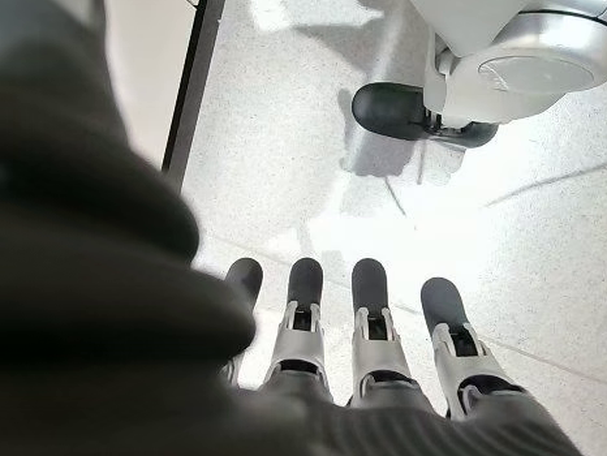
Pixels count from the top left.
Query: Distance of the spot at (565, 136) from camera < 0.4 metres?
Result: No
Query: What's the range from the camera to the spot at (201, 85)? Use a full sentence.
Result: The camera is separated from the spot at (201, 85) by 0.595 metres.
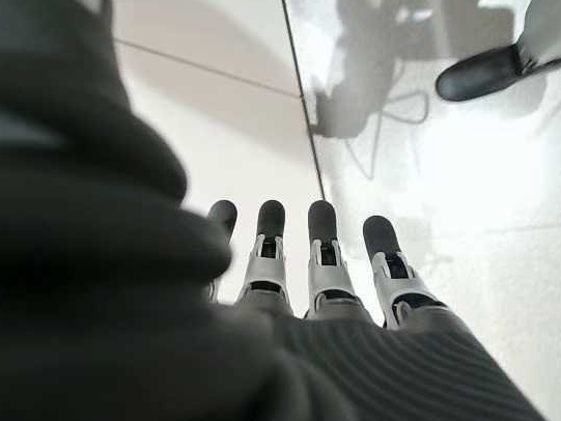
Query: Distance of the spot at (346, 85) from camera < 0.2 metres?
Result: No
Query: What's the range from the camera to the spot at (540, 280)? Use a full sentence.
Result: The camera is separated from the spot at (540, 280) by 0.531 metres.
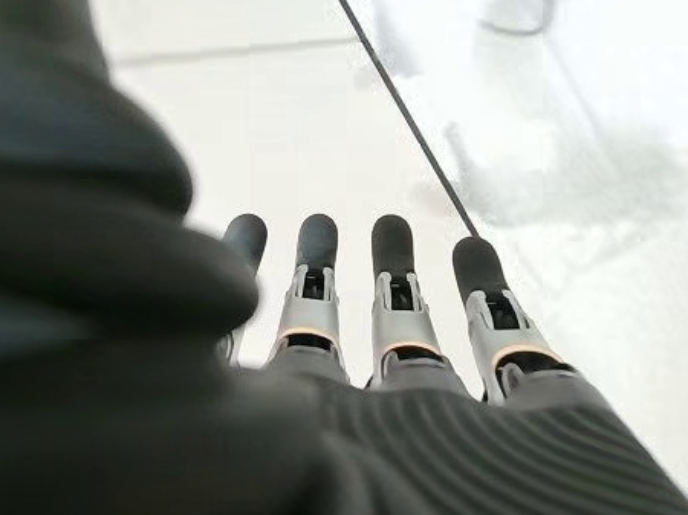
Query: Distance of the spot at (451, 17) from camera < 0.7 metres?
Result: Yes
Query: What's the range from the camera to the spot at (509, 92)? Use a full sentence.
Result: The camera is separated from the spot at (509, 92) by 0.539 metres.
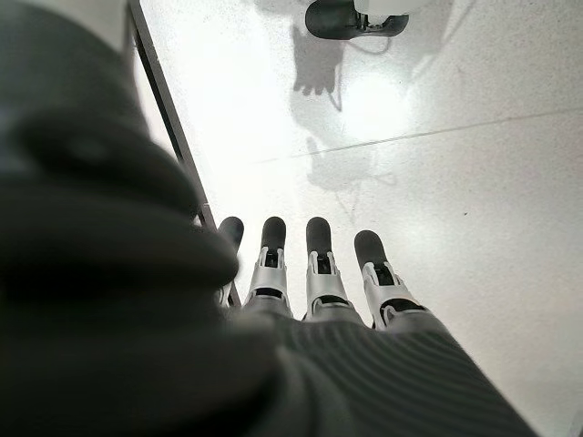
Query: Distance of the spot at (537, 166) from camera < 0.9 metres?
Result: Yes
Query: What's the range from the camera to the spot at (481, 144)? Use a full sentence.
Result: The camera is separated from the spot at (481, 144) by 0.518 metres.
